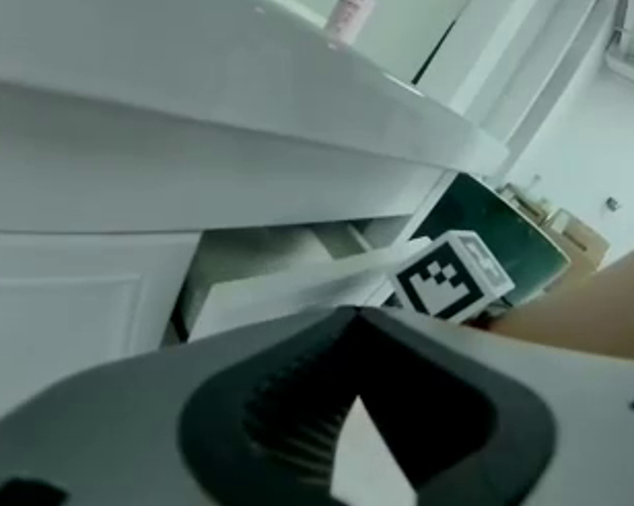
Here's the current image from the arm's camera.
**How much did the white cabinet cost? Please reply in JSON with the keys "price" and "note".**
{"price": null, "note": "The cabinet's price can't be told from the photo."}

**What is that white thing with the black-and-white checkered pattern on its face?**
A box or cube with a printed marker

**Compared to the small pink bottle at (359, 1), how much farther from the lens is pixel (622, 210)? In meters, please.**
2.30 meters

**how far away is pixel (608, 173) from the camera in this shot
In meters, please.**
2.64 meters

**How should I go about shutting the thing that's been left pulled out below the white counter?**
Push the drawer's front in gently and evenly, keeping your fingers clear of the edges.

